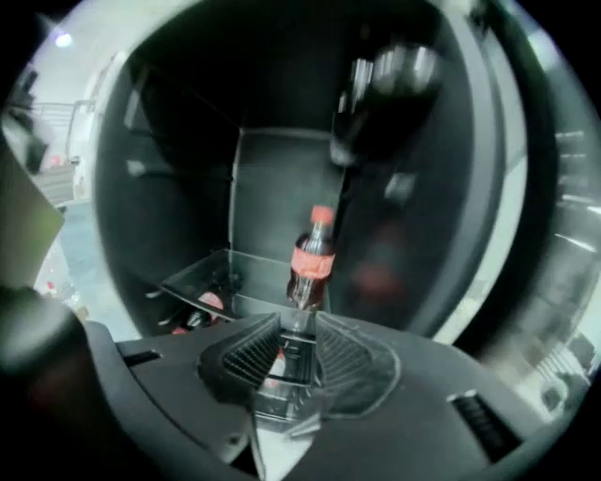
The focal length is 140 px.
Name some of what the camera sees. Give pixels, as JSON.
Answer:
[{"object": "cola bottle", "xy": [312, 261]}, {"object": "glass shelf", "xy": [219, 276]}]

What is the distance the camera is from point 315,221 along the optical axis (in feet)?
0.59
